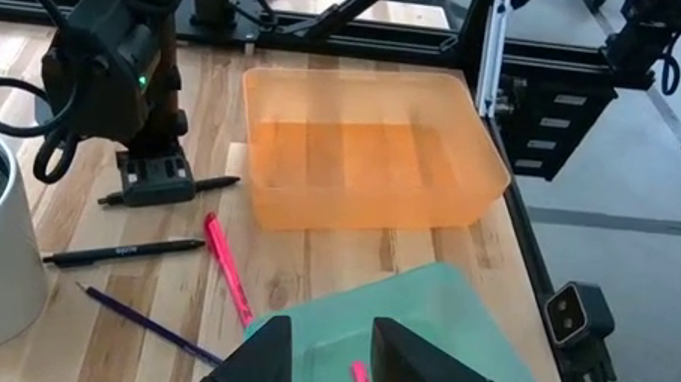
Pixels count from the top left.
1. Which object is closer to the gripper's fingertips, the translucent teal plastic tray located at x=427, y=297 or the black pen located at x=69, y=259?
The translucent teal plastic tray.
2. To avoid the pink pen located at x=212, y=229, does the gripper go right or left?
Right.
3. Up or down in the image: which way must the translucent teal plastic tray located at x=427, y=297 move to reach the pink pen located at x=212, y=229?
Up.
